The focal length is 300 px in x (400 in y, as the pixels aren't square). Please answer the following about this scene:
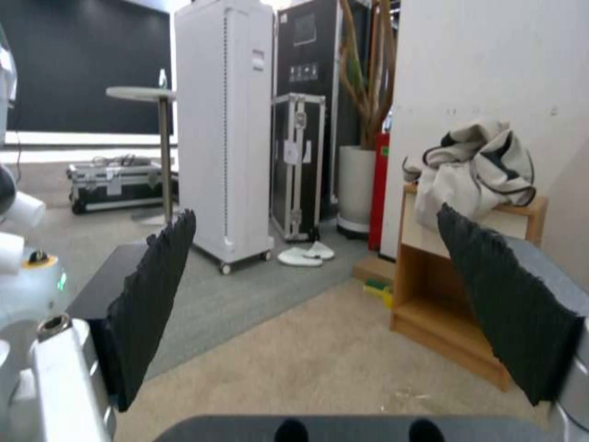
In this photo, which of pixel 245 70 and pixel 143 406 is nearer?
pixel 143 406

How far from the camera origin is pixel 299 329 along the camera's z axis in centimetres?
114.5

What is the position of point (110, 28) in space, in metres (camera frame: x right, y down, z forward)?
(-3.109, -2.430, 4.981)

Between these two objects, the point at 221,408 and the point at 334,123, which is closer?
the point at 221,408

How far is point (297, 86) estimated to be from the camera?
8.122 ft

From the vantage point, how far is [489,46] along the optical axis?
119.6 cm

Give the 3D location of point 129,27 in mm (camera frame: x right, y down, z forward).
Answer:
(-2855, -2485, 5081)

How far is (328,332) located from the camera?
1136mm

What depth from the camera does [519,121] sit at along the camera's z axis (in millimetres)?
1157

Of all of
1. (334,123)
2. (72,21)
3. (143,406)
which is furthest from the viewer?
(72,21)

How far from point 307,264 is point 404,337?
65.5cm

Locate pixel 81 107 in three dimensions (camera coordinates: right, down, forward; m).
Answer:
(-3.462, -1.383, 4.801)

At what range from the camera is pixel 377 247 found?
6.156ft

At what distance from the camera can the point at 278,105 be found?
2.016 m

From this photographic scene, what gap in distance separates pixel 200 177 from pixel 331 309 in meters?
0.880

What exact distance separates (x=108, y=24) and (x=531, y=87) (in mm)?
5966

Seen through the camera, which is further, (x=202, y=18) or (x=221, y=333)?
(x=202, y=18)

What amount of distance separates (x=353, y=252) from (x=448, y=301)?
0.721 metres

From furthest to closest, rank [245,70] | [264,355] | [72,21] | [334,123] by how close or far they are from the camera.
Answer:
[72,21] → [334,123] → [245,70] → [264,355]

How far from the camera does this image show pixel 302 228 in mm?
1987

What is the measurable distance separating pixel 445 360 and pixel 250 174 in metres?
1.052

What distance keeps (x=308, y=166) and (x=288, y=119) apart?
0.836 ft

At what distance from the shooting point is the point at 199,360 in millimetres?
975
